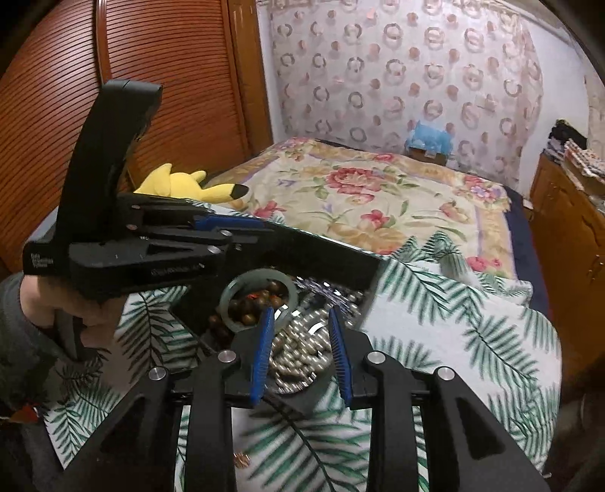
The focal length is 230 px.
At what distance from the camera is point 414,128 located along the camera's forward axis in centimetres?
150.0

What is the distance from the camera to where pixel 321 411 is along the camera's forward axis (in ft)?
0.49

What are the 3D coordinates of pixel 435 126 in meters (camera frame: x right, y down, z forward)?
(1.043, -1.002, 1.391)

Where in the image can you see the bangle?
(233,299)

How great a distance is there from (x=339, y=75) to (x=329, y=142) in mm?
802

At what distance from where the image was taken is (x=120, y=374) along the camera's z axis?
172mm

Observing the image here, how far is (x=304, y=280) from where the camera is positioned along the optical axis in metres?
0.22

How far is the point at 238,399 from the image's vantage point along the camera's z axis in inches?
2.47

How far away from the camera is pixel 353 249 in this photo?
0.19 metres

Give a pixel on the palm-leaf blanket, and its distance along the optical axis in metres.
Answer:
(454, 325), 0.182 metres

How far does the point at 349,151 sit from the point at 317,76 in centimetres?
99.3

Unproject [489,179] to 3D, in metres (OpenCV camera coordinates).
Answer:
(1.495, -0.602, 1.326)

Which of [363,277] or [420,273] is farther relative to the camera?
[420,273]

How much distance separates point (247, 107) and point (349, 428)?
145.0 cm

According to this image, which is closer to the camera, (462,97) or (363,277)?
(363,277)

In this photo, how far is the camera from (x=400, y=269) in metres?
0.24

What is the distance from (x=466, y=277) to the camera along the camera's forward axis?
1.406ft

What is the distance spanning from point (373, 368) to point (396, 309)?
0.490 ft

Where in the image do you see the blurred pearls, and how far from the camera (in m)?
[298,351], 0.169 m

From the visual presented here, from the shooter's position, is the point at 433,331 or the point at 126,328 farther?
the point at 126,328
